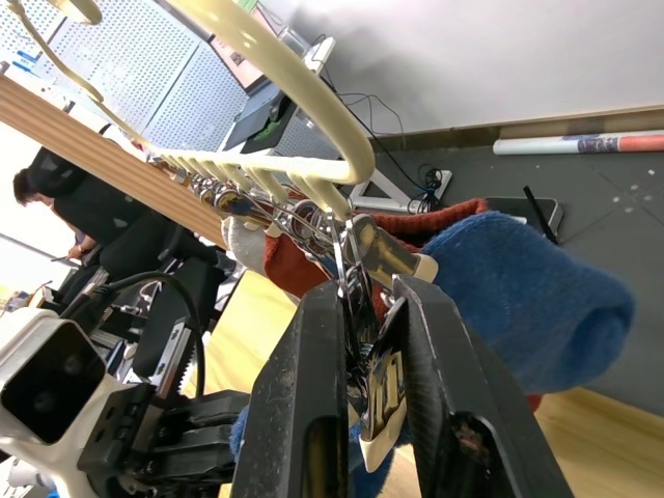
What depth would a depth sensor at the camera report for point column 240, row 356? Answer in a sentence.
The estimated depth of point column 240, row 356 from the camera is 0.688 m.

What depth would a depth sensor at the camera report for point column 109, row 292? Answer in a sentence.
The estimated depth of point column 109, row 292 from the camera is 0.206 m.

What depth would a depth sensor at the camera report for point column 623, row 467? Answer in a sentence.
The estimated depth of point column 623, row 467 from the camera is 0.263 m.

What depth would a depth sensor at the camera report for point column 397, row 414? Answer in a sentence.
The estimated depth of point column 397, row 414 from the camera is 0.102 m.

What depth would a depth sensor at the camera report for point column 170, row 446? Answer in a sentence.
The estimated depth of point column 170, row 446 from the camera is 0.190 m.

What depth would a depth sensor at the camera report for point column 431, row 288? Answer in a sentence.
The estimated depth of point column 431, row 288 from the camera is 0.086 m.

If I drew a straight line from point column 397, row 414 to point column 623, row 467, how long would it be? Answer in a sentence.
The real-world distance between point column 397, row 414 and point column 623, row 467 is approximately 0.256 m.

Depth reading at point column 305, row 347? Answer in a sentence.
The distance from the camera to point column 305, row 347 is 0.069 m.

